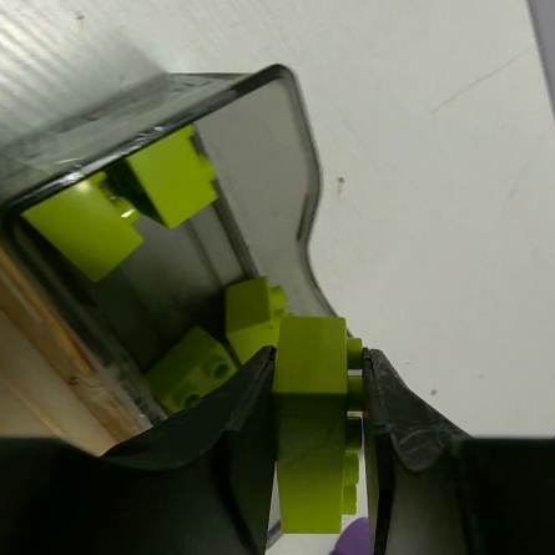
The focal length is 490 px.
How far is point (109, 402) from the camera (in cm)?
19.6
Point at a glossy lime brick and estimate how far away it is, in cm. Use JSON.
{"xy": [84, 218], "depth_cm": 13.4}
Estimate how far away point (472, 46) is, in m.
0.273
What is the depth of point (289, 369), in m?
0.129
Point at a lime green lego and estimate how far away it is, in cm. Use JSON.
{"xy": [176, 175], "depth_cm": 14.7}
